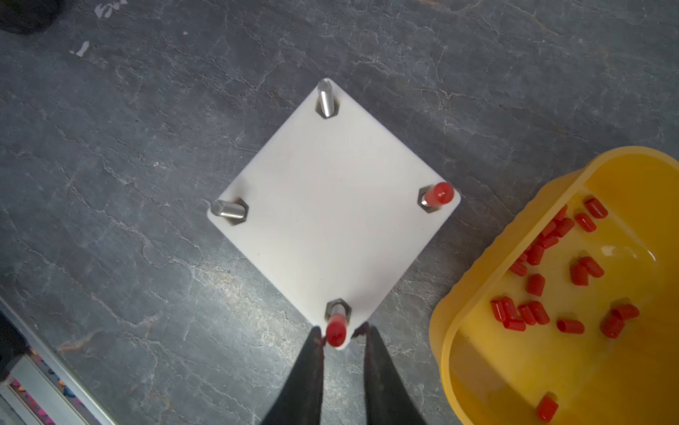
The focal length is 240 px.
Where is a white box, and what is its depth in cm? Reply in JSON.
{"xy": [330, 206], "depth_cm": 13.7}
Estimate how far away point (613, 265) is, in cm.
23.4
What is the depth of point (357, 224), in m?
0.136
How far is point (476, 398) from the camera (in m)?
0.223
